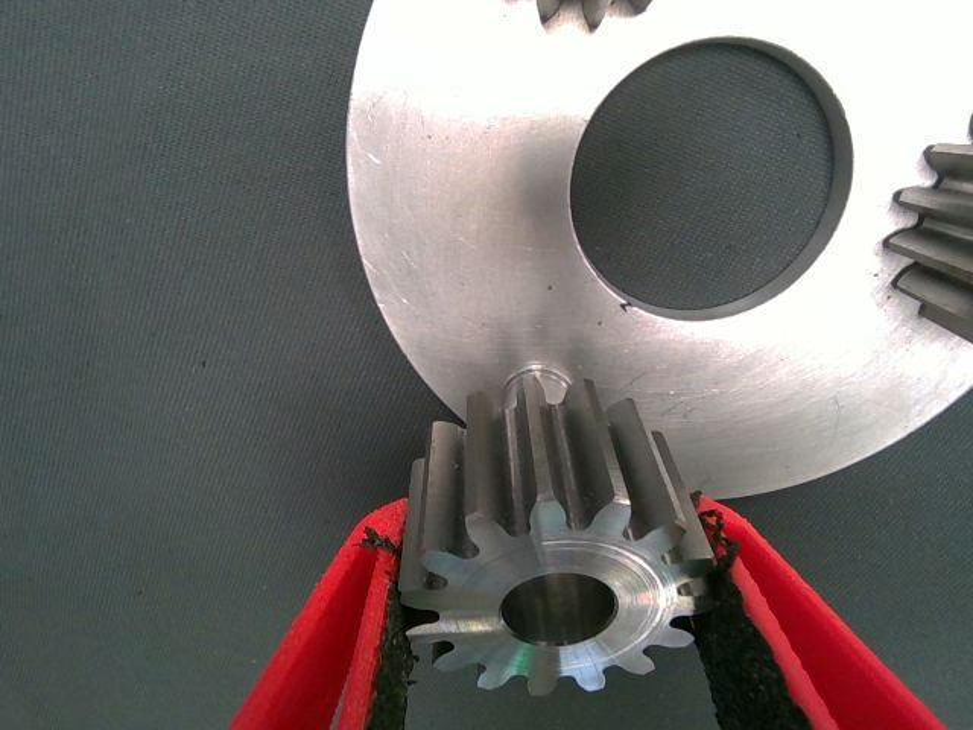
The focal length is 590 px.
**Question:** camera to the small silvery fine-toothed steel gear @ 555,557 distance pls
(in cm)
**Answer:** 7.4cm or so.

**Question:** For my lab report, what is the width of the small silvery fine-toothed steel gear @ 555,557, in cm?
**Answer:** About 4.2cm.

